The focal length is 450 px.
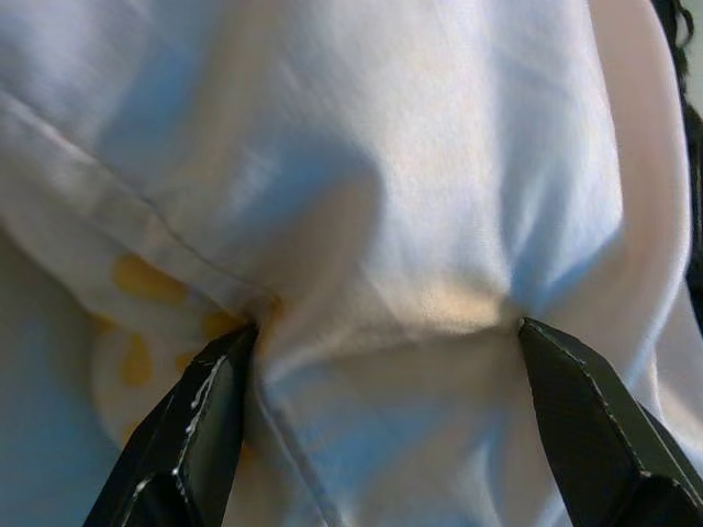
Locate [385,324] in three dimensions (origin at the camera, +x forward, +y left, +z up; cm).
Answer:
(8.7, -0.6, -1.2)

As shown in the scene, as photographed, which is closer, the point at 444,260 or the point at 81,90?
the point at 81,90

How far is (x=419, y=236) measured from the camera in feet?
0.266

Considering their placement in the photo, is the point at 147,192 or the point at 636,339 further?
the point at 636,339

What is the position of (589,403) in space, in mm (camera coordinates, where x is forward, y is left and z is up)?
(79, -42, -25)

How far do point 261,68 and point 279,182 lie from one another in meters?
0.017

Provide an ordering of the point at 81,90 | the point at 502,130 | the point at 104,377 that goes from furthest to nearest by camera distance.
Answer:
1. the point at 104,377
2. the point at 502,130
3. the point at 81,90

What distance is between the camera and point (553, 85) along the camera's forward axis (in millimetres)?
89

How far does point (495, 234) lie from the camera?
3.67 inches

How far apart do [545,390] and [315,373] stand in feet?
0.158

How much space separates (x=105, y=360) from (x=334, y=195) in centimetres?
7.3

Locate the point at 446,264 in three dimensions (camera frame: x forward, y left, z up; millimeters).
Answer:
(88, -18, 0)

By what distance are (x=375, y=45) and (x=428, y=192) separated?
1.01 inches

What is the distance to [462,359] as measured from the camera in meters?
0.102

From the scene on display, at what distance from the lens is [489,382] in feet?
0.339

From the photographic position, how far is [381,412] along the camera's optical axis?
99mm

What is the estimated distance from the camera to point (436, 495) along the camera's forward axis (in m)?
0.102

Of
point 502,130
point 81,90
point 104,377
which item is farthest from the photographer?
point 104,377

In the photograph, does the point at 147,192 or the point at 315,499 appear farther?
the point at 315,499

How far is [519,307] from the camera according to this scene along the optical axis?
0.340 feet

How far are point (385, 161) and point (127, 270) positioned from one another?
5.3 centimetres

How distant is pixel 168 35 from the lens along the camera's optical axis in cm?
6.7

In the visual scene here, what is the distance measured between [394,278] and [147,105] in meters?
0.050
